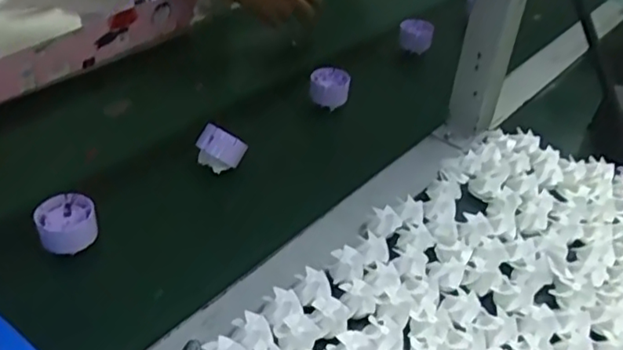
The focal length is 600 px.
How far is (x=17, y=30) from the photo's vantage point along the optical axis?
2.714 ft

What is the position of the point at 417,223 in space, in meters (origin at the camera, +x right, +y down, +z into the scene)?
(0.095, 0.044, 0.545)

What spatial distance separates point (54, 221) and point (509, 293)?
1.243 feet

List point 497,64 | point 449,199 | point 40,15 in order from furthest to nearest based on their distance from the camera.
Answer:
point 40,15, point 497,64, point 449,199

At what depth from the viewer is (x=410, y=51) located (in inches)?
33.81

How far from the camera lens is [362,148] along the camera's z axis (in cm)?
78.6

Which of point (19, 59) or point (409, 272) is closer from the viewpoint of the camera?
point (409, 272)

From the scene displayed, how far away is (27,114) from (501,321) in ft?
1.719

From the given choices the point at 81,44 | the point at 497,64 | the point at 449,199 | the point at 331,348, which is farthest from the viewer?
the point at 81,44

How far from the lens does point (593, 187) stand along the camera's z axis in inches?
24.10

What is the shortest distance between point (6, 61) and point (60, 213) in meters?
0.246

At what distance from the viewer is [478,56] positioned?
0.642 metres

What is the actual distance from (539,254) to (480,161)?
5.13 inches

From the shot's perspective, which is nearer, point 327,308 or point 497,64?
point 327,308

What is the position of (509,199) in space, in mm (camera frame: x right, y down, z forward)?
(186, 23, 566)

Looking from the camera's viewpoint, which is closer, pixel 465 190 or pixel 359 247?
pixel 359 247

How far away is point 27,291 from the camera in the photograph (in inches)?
26.57

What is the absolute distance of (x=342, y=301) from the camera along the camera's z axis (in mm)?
469

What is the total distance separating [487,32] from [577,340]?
31.5 centimetres

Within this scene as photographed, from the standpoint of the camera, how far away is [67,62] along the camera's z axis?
725 mm

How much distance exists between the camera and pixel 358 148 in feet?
2.571

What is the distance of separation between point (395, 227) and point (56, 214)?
0.291 metres

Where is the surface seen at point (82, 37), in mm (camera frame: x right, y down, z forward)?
(-276, -166, 726)
